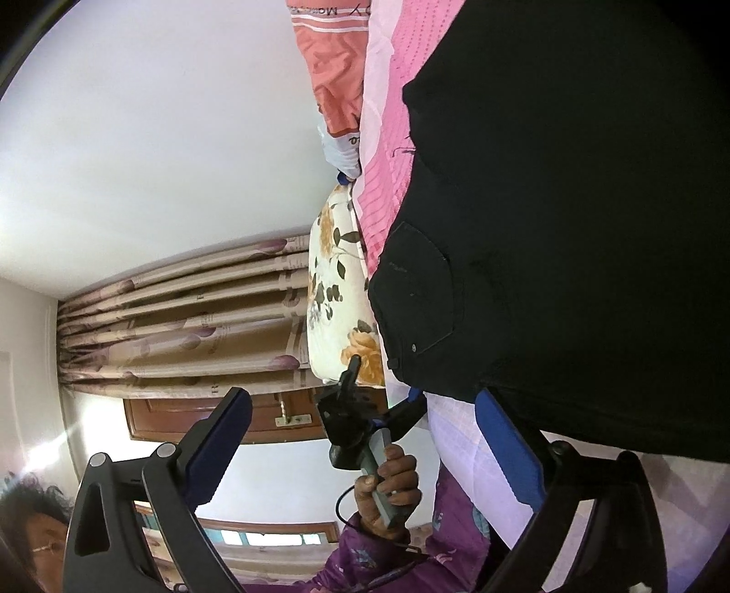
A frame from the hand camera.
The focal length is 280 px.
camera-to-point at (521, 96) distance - 81 millimeters.
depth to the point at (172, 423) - 1253 millimeters.
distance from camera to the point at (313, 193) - 1015 millimeters.
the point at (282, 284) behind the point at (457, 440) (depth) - 975 millimeters.
